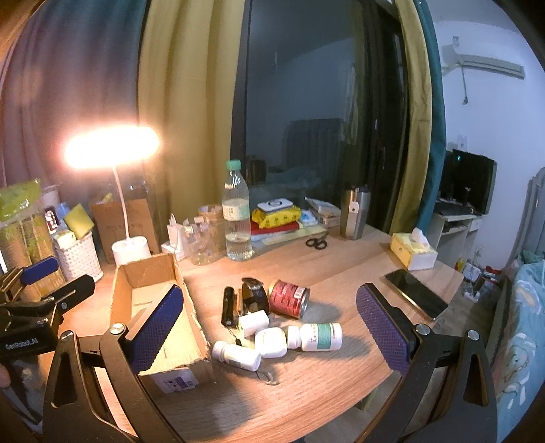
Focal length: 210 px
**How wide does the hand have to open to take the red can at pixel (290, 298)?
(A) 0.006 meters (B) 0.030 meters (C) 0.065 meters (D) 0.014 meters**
(C)

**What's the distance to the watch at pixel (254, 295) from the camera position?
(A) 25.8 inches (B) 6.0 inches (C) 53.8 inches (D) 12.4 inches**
(D)

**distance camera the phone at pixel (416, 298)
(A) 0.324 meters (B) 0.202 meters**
(A)

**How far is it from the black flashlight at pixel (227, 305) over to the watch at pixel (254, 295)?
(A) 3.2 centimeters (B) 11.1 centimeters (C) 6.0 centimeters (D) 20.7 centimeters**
(C)

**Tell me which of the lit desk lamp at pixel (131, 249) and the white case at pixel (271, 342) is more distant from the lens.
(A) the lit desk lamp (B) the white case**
(A)

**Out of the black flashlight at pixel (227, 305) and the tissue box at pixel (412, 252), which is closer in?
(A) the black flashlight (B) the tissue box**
(A)

